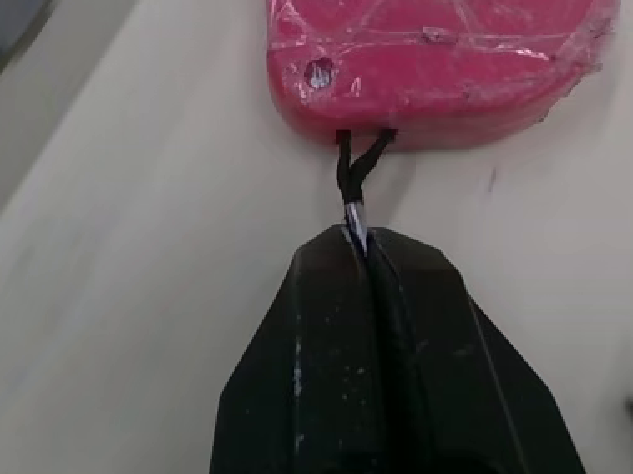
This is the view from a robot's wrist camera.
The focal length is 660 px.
The spot at pixel (x=456, y=351) vs the spot at pixel (x=386, y=55), which is nearer the lens? The spot at pixel (x=456, y=351).
How far from the camera would you say the spot at pixel (x=107, y=418) is in centimetres? A rough figure will do. Don't use digits. Ten centimetres.
What's the camera depth reading for the spot at pixel (x=321, y=197) in centimetres? A rough figure will do. Don't use digits. Eleven centimetres.
